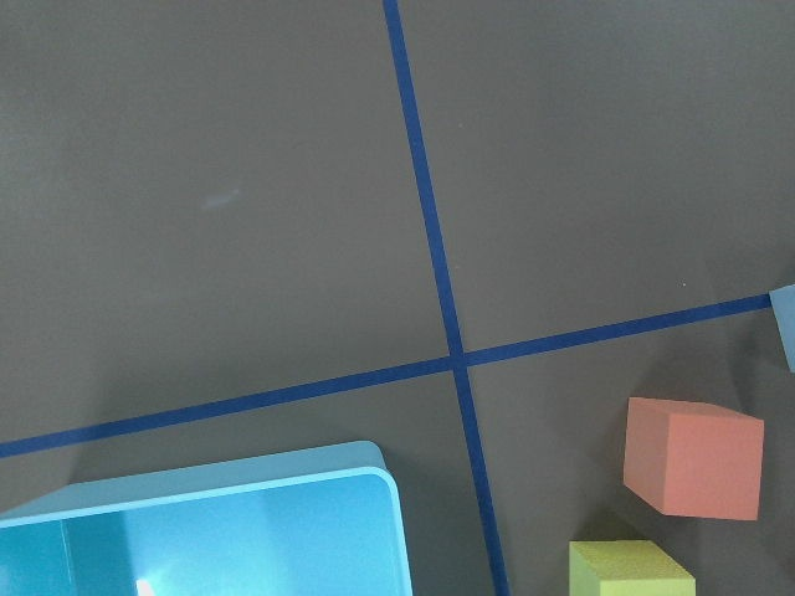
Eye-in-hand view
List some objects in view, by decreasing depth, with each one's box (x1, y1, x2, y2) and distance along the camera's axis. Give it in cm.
1. light blue cube: [770, 284, 795, 372]; 40.8 cm
2. light blue plastic bin: [0, 442, 411, 596]; 39.9 cm
3. yellow cube: [569, 540, 696, 596]; 36.6 cm
4. pink cube: [624, 397, 764, 520]; 34.8 cm

